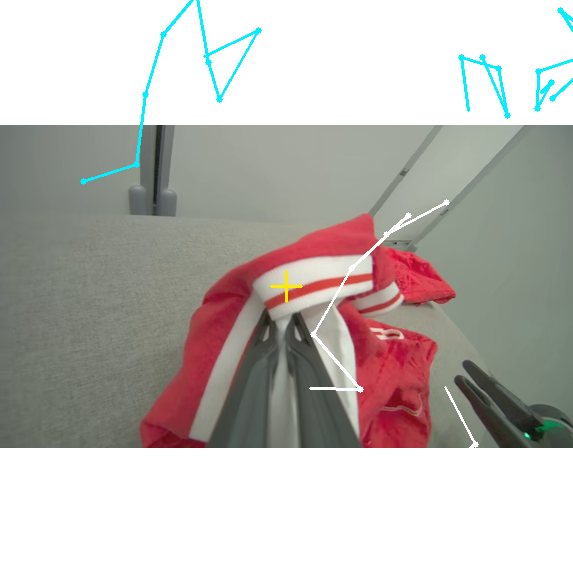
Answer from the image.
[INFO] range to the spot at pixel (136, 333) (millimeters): 181
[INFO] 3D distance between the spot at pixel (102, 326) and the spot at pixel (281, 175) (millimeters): 642
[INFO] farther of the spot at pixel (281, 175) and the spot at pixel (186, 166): spot at pixel (281, 175)
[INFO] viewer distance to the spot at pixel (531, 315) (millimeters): 805
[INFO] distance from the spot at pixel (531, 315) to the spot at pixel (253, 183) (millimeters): 1141
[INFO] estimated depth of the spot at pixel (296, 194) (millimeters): 782
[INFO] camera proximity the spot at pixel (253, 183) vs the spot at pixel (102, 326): spot at pixel (102, 326)
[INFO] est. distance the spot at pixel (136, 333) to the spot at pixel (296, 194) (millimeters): 713
